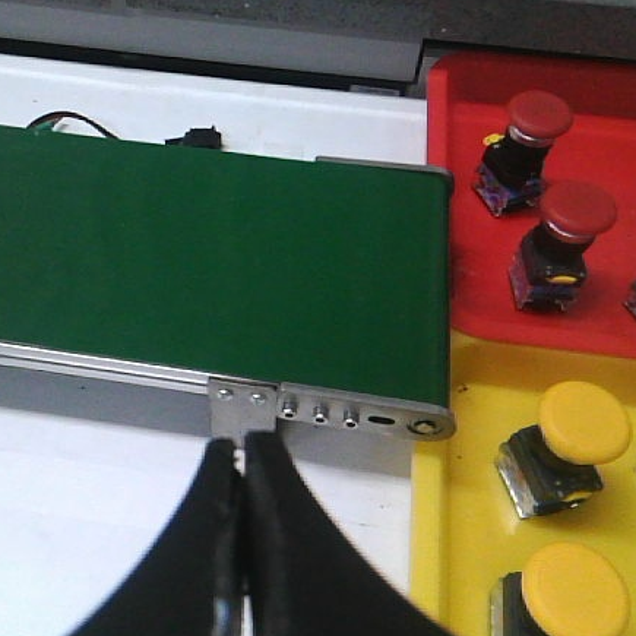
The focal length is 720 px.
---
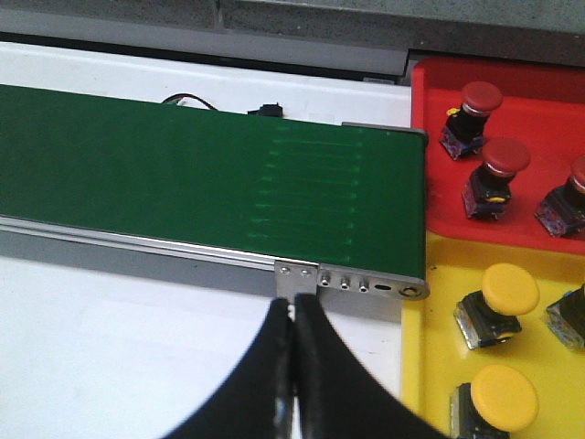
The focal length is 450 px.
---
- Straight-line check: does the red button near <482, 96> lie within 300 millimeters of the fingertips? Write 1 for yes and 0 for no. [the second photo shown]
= 0
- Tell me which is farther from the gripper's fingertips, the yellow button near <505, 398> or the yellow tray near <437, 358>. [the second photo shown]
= yellow tray
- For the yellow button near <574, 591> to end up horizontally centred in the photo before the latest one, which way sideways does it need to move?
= left
